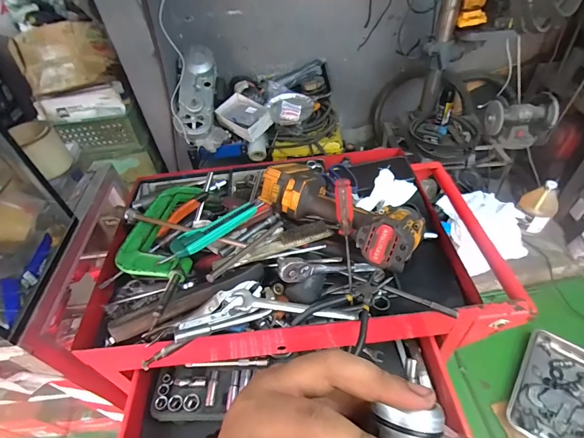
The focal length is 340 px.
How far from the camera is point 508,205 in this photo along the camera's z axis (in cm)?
144.2

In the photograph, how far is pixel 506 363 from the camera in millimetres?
1316

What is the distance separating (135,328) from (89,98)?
4.190 feet

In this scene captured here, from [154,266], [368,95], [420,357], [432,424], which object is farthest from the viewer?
[368,95]

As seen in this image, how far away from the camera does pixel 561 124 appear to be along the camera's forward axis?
5.066 ft

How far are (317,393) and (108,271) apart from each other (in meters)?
0.508

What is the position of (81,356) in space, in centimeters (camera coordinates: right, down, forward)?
(-30.7, 20.0, 49.2)

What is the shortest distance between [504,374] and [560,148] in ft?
3.501

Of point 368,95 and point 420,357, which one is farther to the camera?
point 368,95

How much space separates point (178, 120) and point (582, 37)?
1.652 metres

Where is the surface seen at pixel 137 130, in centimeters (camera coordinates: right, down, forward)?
(-66.6, -38.2, 145.1)

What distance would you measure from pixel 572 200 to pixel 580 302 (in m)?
0.448

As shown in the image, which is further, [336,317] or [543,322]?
[543,322]

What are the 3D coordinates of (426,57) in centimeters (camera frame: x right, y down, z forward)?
(54.4, -65.2, 136.5)

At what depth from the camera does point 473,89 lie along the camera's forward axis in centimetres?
180.0

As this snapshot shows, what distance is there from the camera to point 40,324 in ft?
1.599

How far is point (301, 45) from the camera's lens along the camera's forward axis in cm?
170.0

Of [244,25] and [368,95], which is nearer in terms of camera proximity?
[244,25]

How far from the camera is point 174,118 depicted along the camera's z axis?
1.419 m

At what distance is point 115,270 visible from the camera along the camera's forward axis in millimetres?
576

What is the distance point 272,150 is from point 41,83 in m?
0.927

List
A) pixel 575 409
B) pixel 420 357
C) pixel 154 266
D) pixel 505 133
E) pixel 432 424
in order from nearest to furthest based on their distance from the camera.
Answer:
pixel 432 424
pixel 154 266
pixel 420 357
pixel 575 409
pixel 505 133

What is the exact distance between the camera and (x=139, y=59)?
1305mm
